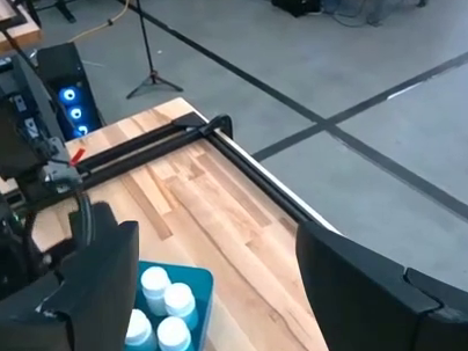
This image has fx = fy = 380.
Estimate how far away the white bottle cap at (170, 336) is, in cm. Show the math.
True size ≈ 3.9 cm
Opposite edges: (158, 336), (190, 336)
Size in the image = 190 - 158 = 32 px
Depth = focal length × true size / size in the image = 380 × 3.9 / 32 = 46.3 cm
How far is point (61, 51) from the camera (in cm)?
220.1
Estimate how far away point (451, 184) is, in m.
1.792
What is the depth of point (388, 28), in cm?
309.0
